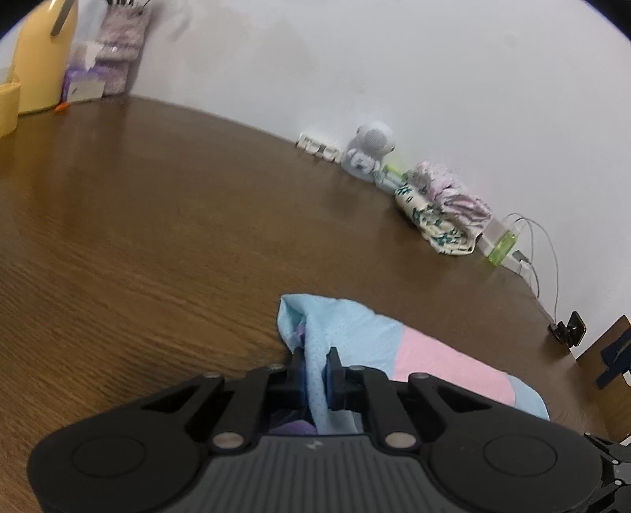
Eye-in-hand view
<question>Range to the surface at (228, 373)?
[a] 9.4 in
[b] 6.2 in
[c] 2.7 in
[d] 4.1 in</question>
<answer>b</answer>
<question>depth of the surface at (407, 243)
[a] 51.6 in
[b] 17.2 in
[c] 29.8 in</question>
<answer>b</answer>
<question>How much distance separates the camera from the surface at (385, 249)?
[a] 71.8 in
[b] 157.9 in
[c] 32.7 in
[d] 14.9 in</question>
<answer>d</answer>
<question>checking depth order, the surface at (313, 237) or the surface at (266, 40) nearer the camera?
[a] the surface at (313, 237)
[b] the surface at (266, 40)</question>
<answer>a</answer>
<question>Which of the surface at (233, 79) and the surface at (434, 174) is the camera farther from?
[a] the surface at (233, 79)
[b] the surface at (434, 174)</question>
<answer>a</answer>
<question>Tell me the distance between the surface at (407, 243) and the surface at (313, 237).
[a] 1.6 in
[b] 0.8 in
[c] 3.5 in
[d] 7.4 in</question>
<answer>d</answer>
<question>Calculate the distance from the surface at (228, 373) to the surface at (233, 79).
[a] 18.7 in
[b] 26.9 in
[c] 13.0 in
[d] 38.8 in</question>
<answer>b</answer>
